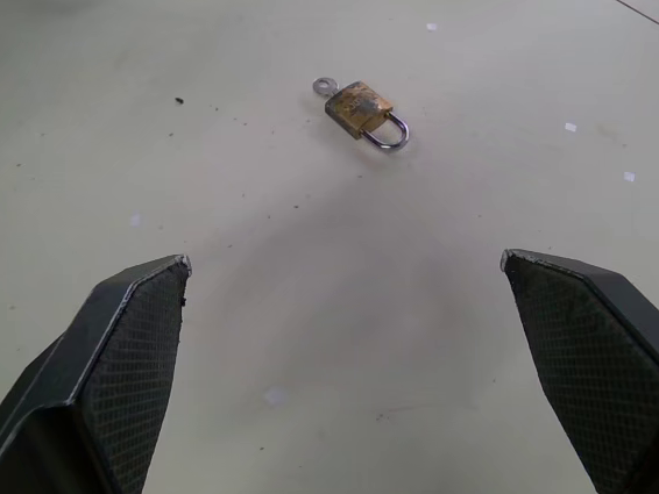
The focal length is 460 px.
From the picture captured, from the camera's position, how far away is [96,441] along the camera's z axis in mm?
58

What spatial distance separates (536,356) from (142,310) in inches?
2.93

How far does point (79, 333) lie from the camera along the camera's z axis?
0.212 feet

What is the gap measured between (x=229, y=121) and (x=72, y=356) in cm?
17.3

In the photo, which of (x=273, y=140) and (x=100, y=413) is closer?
(x=100, y=413)

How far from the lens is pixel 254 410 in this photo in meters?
0.140

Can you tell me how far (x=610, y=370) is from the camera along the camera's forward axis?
0.226 ft

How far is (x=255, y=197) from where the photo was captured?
0.643 ft

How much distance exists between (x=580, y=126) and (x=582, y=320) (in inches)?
6.35

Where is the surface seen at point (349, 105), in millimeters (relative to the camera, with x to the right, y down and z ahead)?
(9, -65, 211)

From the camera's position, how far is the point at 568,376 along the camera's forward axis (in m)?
0.080

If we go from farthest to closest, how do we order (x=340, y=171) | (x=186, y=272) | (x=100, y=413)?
(x=340, y=171), (x=186, y=272), (x=100, y=413)

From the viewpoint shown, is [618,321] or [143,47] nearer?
[618,321]

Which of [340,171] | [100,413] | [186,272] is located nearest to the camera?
[100,413]

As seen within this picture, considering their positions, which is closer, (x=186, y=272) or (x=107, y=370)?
(x=107, y=370)

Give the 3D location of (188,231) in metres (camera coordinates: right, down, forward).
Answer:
(-0.059, -0.006, 0.188)

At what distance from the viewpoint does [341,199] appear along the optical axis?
19.3 cm

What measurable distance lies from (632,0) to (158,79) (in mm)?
246

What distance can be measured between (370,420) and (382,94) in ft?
0.485

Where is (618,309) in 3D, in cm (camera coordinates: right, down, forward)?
(4.3, 0.9, 6.9)

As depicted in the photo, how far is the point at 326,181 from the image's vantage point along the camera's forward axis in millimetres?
198

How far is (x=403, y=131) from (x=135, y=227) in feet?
0.405

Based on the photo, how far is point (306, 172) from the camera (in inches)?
7.91
